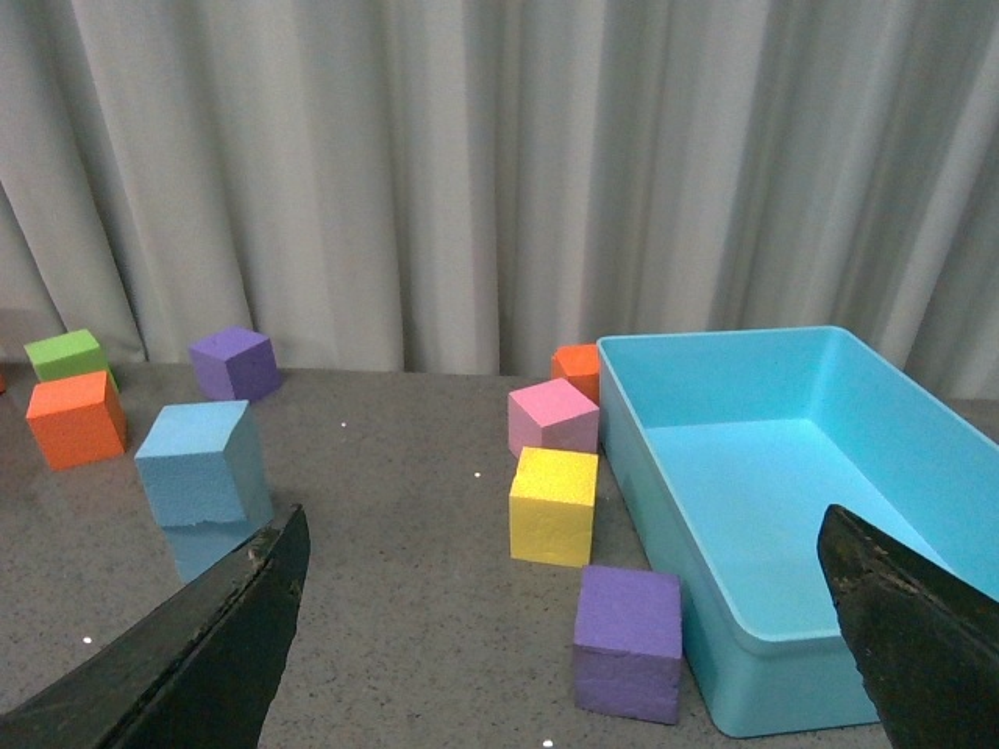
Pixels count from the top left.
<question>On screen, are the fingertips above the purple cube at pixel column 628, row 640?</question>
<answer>Yes.</answer>
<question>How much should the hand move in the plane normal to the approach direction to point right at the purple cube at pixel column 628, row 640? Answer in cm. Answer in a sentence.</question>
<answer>The sideways and vertical offset from the gripper's axis to the purple cube at pixel column 628, row 640 is 6.1 centimeters right and 21.8 centimeters down.</answer>
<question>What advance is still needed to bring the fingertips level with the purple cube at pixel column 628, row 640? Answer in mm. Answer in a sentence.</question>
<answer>Ignoring sideways offset, the purple cube at pixel column 628, row 640 is ahead of the fingertips along the approach axis by 144 millimeters.</answer>
